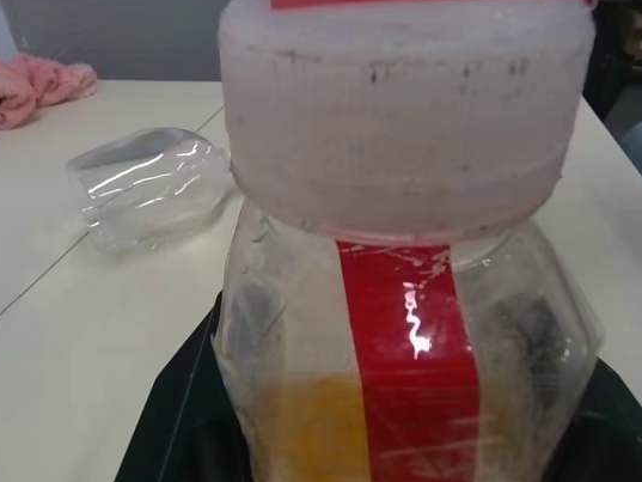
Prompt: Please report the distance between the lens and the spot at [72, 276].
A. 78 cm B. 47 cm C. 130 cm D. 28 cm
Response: D

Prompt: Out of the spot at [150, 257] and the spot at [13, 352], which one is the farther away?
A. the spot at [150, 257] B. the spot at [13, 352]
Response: A

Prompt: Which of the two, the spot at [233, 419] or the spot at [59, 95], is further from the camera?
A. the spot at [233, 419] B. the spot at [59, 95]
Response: B

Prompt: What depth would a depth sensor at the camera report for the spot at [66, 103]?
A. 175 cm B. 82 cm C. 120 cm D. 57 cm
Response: D

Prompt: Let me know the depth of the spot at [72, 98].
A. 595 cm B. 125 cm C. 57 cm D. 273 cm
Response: C

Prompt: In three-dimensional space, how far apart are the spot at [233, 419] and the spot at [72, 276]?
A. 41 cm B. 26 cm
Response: B

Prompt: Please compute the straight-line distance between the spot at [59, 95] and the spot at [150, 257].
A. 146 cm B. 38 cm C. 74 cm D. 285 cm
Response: B

